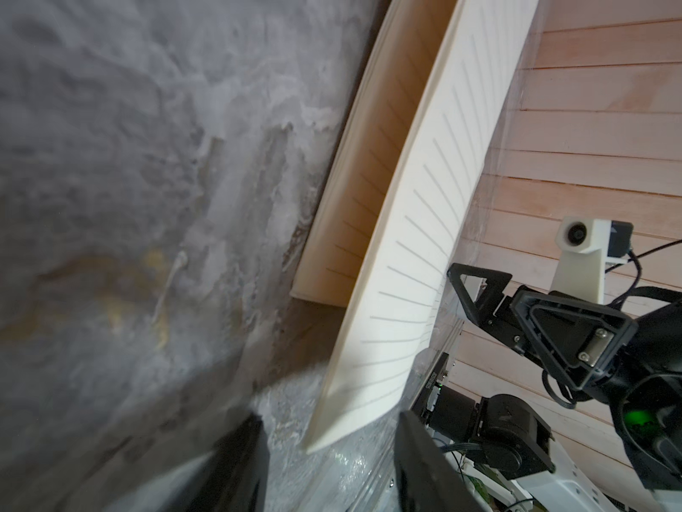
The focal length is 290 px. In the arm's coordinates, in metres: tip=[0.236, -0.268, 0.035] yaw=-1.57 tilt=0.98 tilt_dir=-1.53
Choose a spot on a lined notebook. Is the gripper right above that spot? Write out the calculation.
Lined notebook: pixel (406, 171)
Spot straight below the gripper: (332, 424)
Gap right in the image ≈ 0.027 m
Gap up in the image ≈ 0.074 m
Image right, in the arm's axes = (cos(yaw), sin(yaw)) = (cos(-1.57), sin(-1.57)) = (0.001, -1.000)
Image up, in the arm's axes = (-sin(yaw), cos(yaw)) = (1.000, 0.001)
Move = gap right * image right + gap up * image up = 0.027 * (0.001, -1.000) + 0.074 * (1.000, 0.001) = (0.074, -0.027) m
New position = tip + move = (0.236, -0.268) + (0.074, -0.027) = (0.310, -0.295) m
Length of the move = sqrt(0.074^2 + (-0.027)^2) = 0.079 m
Lined up (within 0.02 m)? 0.079 >= 0.02, so no
